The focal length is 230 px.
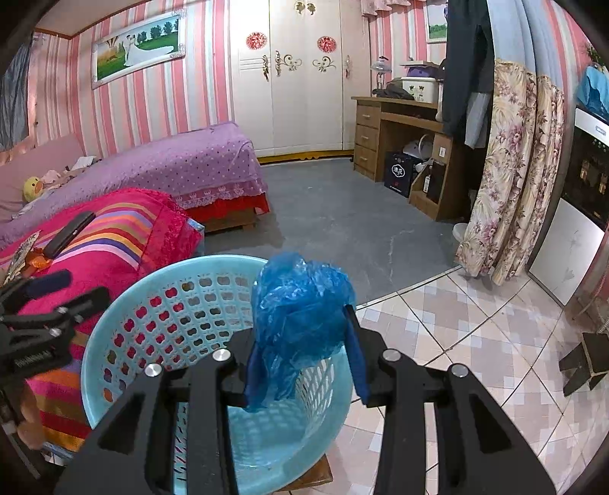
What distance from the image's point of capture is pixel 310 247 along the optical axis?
1.150 m

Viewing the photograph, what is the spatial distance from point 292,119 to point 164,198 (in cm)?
214.7

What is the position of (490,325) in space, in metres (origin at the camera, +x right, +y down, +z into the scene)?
(0.748, 0.303, 0.689)

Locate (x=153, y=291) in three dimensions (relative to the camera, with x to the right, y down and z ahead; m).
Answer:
(-0.177, 0.048, 0.230)

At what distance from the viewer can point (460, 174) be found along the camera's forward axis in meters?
1.175

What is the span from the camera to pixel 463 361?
1.956 ft

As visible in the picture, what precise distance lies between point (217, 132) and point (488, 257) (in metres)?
1.798

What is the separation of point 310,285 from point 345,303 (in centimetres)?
1.9

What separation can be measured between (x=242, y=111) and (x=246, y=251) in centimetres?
169.0

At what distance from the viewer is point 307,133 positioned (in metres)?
2.362

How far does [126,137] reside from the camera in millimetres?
2091

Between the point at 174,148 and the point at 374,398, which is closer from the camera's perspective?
the point at 374,398

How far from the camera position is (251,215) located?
1223 millimetres

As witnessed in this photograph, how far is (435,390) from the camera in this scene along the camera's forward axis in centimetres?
5.9

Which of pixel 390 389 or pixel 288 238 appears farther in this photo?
pixel 288 238

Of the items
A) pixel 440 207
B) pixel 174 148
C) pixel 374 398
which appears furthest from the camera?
pixel 440 207

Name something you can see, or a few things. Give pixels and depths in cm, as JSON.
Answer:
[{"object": "crumpled blue bag", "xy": [300, 304], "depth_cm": 9.4}]

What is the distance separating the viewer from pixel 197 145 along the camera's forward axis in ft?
3.414
